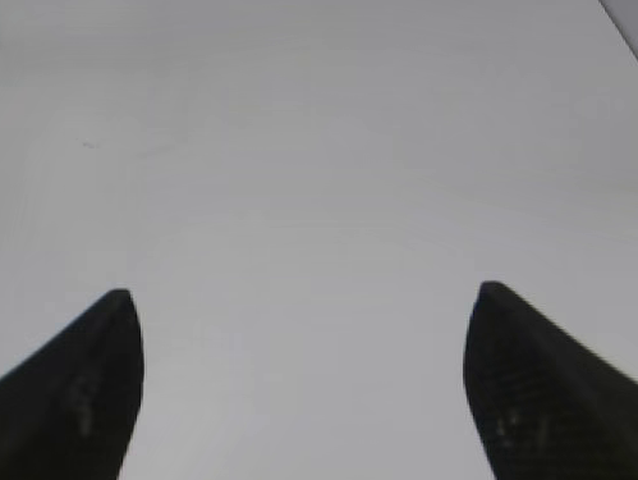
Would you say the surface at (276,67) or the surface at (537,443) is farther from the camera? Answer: surface at (276,67)
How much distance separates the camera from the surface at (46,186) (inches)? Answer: 16.4
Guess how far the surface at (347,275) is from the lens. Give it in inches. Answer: 14.6
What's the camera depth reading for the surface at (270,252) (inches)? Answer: 15.0
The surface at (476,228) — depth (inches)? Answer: 15.3
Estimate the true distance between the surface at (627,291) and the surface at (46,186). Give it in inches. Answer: 14.4
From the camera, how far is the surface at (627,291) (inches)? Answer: 14.2
